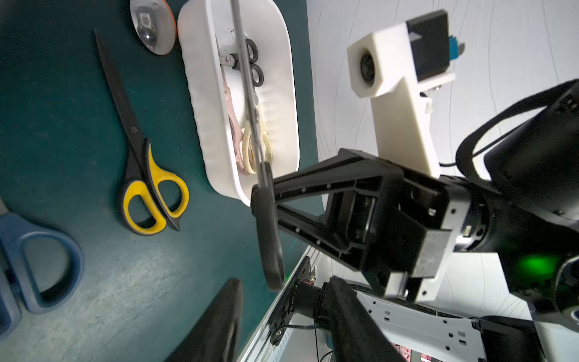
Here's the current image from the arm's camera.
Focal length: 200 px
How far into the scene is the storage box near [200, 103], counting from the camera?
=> 222 mm
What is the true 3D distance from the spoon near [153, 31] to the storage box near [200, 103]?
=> 70 mm
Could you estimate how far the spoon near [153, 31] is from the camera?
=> 194 mm
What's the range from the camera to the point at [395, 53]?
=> 101 mm
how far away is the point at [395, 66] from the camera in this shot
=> 101 mm
